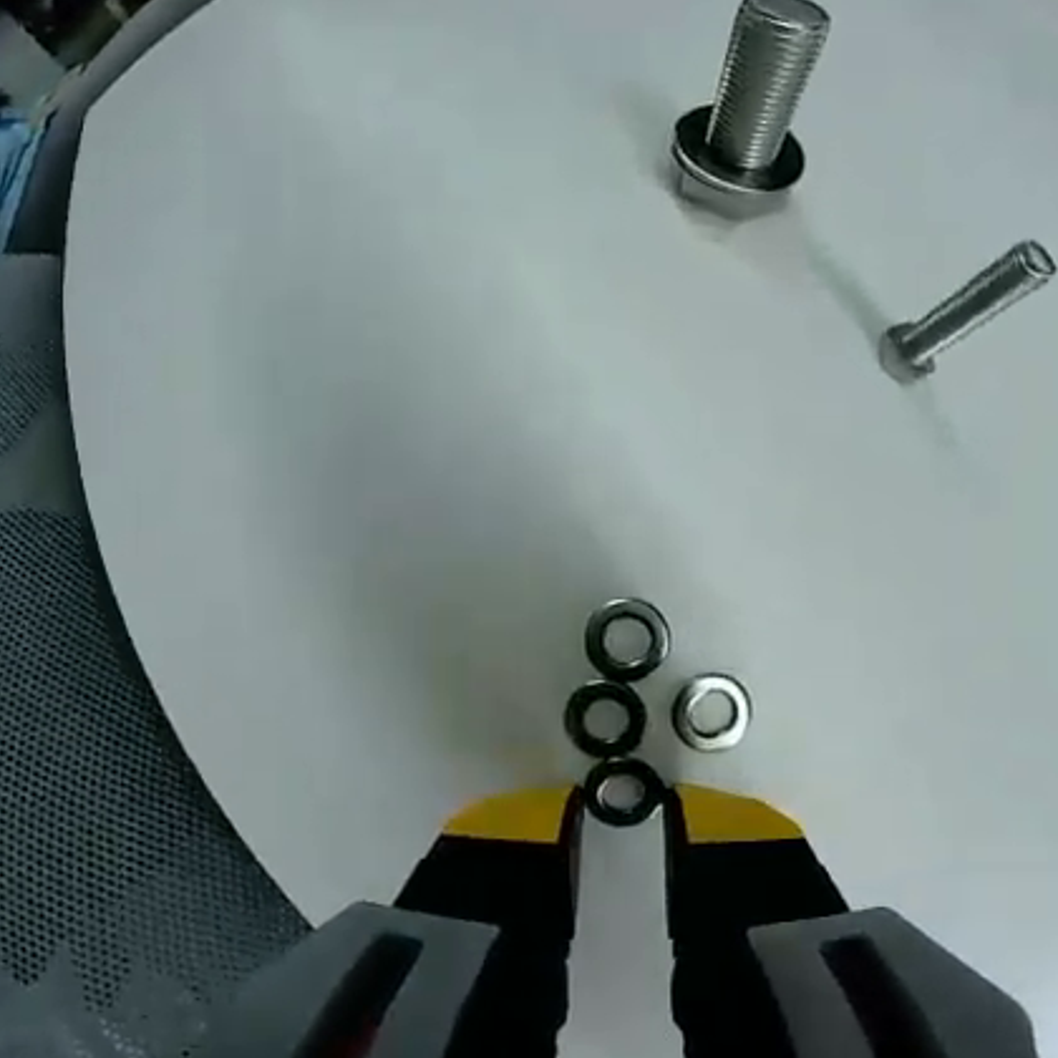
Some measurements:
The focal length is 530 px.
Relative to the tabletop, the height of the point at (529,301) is 0.0 cm.
